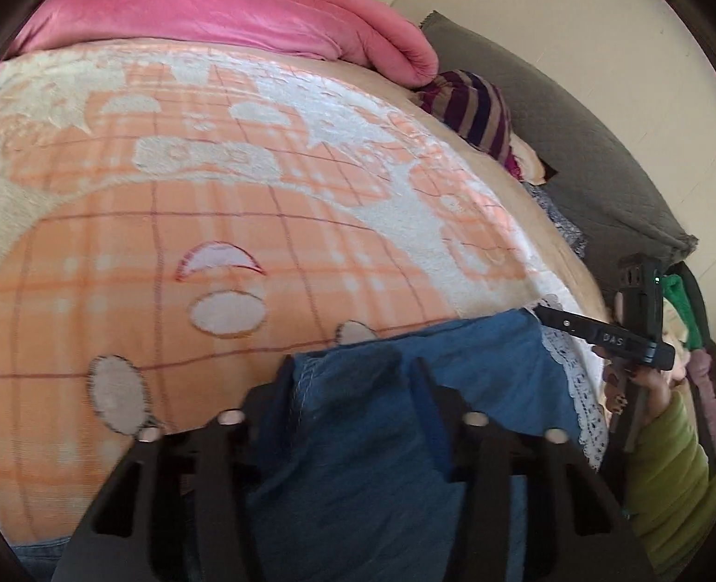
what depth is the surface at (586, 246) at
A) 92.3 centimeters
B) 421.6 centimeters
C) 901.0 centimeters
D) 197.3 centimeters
A)
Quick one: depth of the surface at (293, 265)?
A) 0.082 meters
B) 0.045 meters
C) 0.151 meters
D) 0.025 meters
C)
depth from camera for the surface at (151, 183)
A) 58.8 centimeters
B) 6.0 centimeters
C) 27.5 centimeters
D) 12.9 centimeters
D)
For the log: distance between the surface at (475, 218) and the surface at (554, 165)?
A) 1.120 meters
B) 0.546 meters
A)
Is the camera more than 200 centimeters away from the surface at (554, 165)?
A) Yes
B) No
B)
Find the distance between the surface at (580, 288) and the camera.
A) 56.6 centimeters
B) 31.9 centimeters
A)
